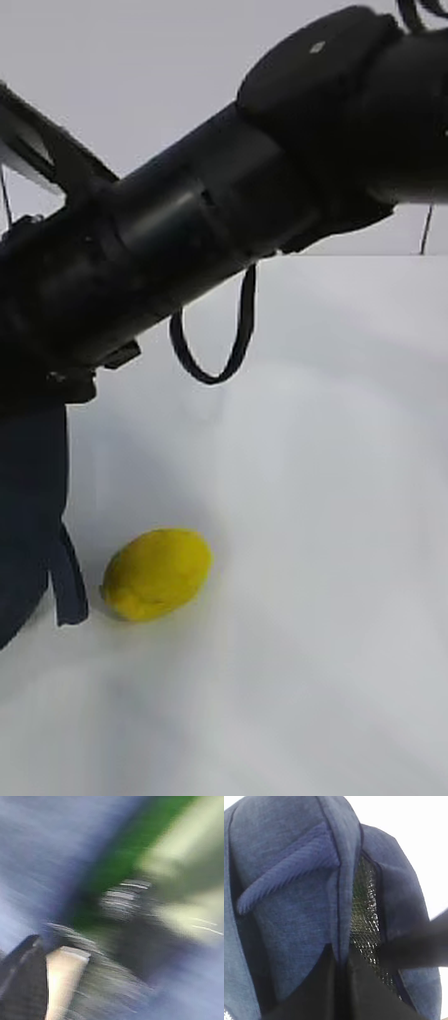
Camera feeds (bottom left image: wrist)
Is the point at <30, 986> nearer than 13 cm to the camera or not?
Yes.

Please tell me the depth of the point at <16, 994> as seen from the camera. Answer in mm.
98 mm.

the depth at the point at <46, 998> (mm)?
123 mm.

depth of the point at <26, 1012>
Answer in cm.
10.5 cm.

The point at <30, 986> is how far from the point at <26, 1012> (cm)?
0.6 cm.

